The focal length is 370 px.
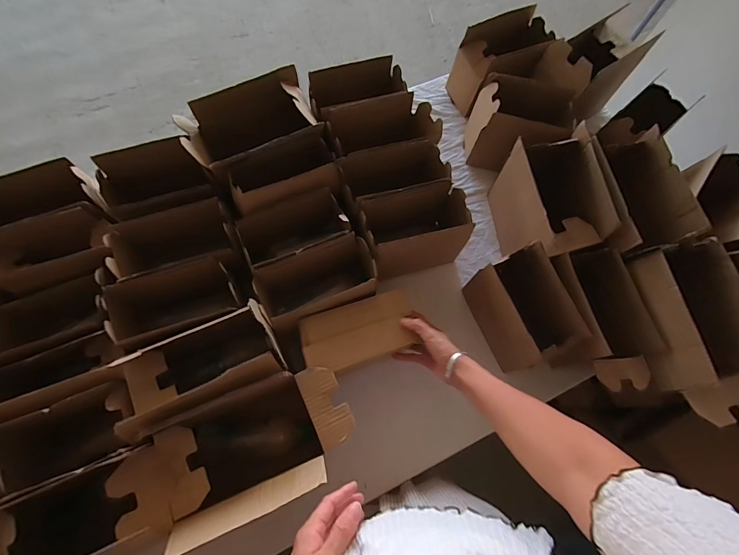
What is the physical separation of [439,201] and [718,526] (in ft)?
1.91

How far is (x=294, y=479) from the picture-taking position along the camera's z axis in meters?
0.53

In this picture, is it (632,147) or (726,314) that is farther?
(632,147)

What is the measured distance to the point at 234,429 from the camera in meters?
0.67

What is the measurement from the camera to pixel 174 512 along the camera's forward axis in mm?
528

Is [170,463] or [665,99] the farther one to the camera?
[665,99]

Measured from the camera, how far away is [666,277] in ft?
2.03

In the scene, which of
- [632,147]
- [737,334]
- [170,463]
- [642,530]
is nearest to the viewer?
[642,530]

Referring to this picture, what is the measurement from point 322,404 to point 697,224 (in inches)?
29.24

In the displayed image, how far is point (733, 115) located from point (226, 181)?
3.728ft

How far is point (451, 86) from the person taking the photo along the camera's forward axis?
0.97m

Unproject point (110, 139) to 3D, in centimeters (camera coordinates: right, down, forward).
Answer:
(-125.5, -66.7, 178.0)

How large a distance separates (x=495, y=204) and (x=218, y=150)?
2.032 feet

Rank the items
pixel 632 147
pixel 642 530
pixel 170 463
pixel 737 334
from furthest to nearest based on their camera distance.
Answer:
pixel 632 147, pixel 737 334, pixel 170 463, pixel 642 530

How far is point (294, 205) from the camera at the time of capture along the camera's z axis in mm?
725

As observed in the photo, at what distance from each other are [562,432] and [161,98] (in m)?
2.27

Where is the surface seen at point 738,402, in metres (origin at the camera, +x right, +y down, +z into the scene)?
(0.597, 0.202, 0.594)

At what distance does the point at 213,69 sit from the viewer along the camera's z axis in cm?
195.1

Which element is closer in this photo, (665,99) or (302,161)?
(302,161)

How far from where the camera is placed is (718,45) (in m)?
0.78

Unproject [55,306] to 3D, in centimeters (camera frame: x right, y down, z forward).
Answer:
(-58.1, 5.4, 68.0)

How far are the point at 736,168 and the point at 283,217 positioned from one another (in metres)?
0.97

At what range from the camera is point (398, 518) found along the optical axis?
1.516 feet
